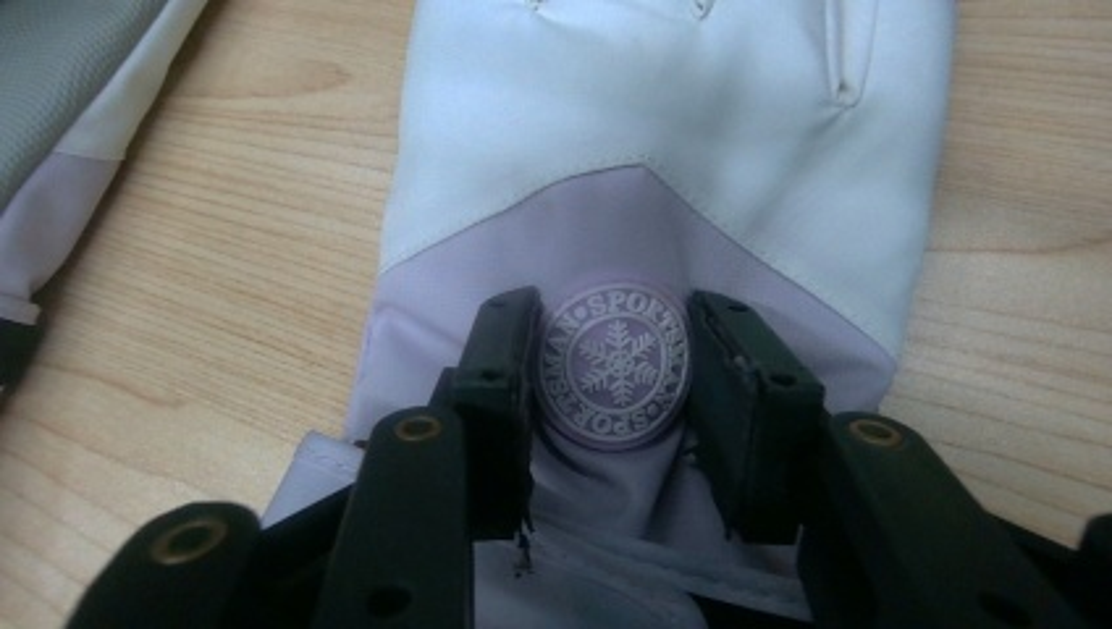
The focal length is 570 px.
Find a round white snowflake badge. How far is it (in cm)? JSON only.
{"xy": [612, 362], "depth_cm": 9.1}
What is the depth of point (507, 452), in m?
0.07
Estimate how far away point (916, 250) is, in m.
0.12
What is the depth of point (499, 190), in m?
0.10
